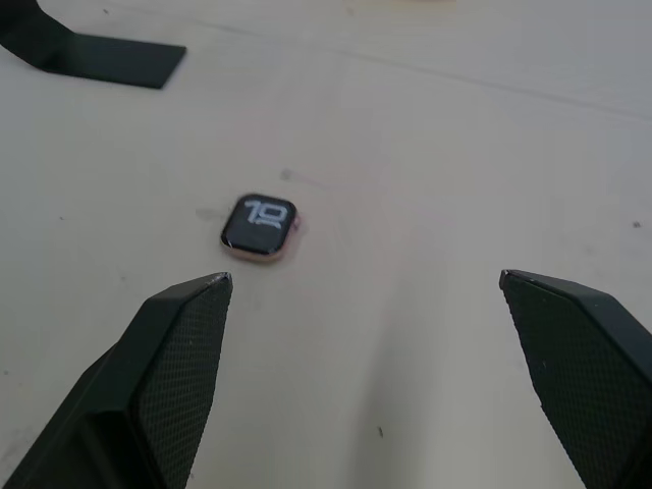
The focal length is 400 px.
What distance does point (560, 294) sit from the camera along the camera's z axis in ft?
0.256

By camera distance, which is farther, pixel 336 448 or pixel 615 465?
pixel 336 448

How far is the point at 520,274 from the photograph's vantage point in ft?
0.315

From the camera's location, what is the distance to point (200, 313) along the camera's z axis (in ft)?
0.261

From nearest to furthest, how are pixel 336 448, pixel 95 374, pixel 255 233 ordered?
pixel 95 374 < pixel 336 448 < pixel 255 233

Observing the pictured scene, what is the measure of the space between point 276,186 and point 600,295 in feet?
0.615

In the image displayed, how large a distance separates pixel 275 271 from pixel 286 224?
0.083 ft

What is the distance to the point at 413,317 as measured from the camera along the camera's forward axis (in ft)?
0.616

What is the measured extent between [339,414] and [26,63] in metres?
0.342

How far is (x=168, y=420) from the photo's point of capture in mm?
64

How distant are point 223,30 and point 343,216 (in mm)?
224

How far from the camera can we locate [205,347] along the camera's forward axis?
8.2cm

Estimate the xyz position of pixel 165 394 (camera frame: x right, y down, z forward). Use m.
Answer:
(-0.026, 0.025, 0.063)

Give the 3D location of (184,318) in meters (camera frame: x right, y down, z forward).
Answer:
(-0.026, 0.014, 0.072)

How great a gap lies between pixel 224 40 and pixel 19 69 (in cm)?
15.4

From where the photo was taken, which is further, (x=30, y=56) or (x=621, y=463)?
(x=30, y=56)

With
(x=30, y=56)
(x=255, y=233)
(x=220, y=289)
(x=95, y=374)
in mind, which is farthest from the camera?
(x=30, y=56)

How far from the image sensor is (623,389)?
0.061 metres

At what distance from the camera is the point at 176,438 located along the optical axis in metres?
0.067

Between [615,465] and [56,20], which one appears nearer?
[615,465]

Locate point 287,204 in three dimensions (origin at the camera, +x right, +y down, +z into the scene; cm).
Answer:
(-2.1, -1.9, 21.9)

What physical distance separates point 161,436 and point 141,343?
0.048 feet

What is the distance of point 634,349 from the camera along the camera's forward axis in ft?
0.202
